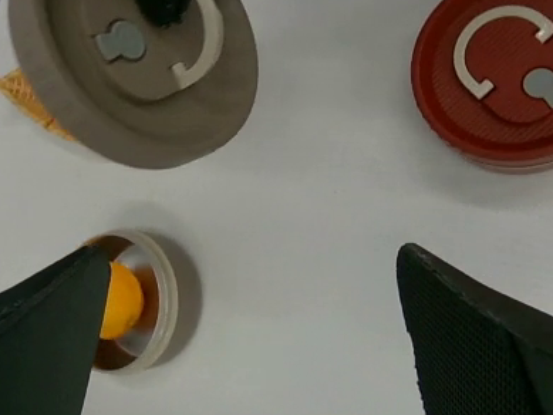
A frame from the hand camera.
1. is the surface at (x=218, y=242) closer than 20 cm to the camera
no
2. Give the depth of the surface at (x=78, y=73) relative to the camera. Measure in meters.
about 0.204 m
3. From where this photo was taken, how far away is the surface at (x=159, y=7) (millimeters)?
about 218 mm
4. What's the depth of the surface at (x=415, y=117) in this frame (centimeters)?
about 39.6 cm
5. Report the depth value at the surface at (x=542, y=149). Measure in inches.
about 11.9 in
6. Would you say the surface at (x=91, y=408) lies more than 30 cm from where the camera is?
yes
